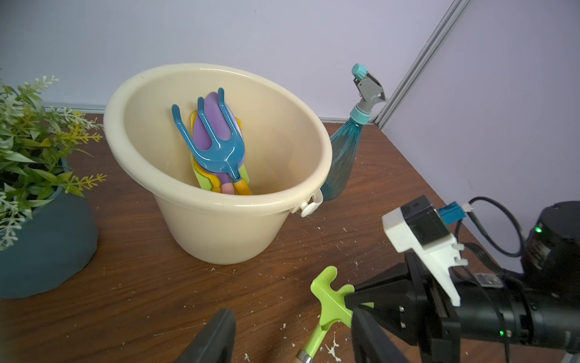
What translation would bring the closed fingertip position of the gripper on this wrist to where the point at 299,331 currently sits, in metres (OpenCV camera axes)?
(0.013, 0.124, 0.185)

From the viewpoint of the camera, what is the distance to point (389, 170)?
591 millimetres

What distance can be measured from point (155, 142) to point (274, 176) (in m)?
0.179

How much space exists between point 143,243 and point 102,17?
362 millimetres

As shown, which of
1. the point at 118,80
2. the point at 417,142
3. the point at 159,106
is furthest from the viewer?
the point at 417,142

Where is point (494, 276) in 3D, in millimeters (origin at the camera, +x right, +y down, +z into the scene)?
(207, 76, 205)

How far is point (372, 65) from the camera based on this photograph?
613 mm

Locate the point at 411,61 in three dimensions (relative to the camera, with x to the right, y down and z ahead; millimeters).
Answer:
(394, -404, 658)

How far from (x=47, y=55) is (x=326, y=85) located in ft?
1.922

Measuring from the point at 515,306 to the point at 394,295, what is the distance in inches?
3.75

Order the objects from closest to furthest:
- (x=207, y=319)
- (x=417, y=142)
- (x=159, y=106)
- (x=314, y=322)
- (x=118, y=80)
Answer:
(x=159, y=106) → (x=207, y=319) → (x=314, y=322) → (x=118, y=80) → (x=417, y=142)

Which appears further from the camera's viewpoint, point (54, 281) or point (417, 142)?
point (417, 142)

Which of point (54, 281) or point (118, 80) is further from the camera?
point (118, 80)

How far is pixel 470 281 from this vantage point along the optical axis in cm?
20.0

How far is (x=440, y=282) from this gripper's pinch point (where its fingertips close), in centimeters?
16.1

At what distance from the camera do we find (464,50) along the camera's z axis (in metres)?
0.565

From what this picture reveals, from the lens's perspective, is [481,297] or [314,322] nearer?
[481,297]

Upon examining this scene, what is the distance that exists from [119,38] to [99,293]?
402 millimetres

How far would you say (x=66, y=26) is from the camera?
0.332 m

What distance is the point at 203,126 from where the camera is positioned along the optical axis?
0.887 ft

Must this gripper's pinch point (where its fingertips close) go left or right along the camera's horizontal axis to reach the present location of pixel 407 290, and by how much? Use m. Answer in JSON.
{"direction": "right", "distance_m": 0.118}

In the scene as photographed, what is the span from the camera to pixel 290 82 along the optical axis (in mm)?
554

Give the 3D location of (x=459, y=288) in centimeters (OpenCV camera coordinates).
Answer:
(16.5, 8.4, 19.7)

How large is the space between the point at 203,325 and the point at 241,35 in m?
0.502

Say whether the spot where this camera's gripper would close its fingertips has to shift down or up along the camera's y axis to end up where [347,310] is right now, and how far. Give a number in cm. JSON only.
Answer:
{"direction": "down", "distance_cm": 7.8}

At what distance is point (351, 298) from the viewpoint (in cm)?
24.1

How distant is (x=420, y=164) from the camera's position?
0.686 metres
